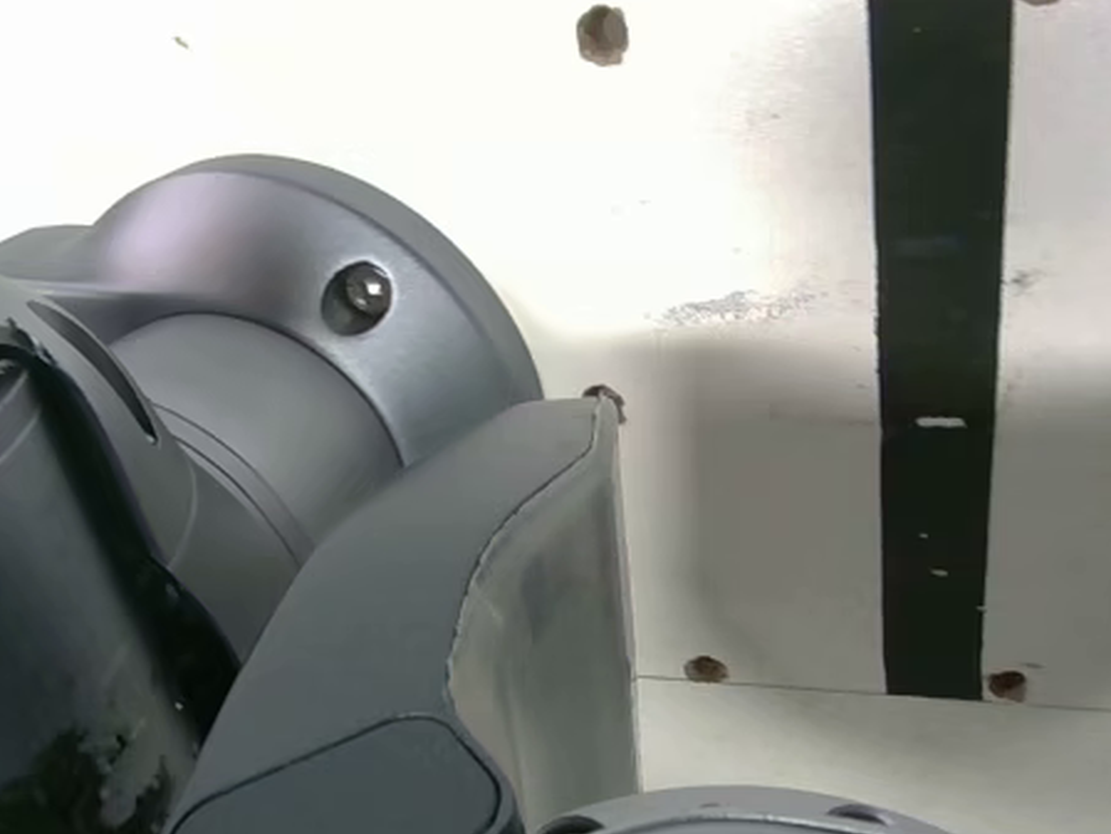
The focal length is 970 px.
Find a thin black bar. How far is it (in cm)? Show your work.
Position in the image: (939, 204)
Opposite edges: (877, 297), (1001, 302)
Span in pixels = √((1001 - 877)² + (302 - 297)²) = 124 px
Real span ≈ 2.0 cm
Distance = focal length · real span / span in pixels = 970 · 2.0 / 124 = 15.6 cm
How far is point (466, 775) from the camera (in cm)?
7.0
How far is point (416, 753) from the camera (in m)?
0.072
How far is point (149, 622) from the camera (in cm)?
12.4
